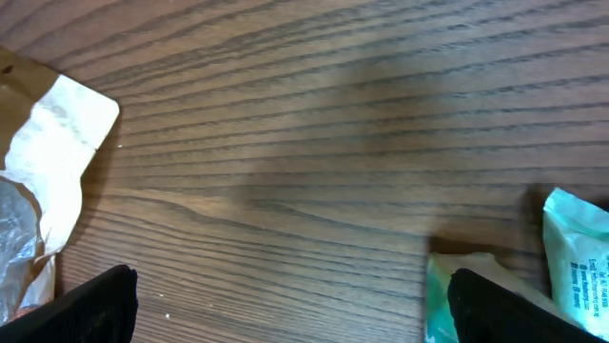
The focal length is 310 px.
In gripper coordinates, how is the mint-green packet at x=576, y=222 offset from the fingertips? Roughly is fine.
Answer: Right 9 centimetres, then up 2 centimetres, then forward 1 centimetre.
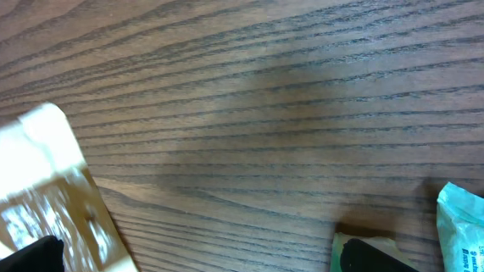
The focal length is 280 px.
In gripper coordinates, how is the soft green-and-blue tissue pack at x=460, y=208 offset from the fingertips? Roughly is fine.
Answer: Right 9 centimetres, then up 1 centimetre, then forward 1 centimetre.
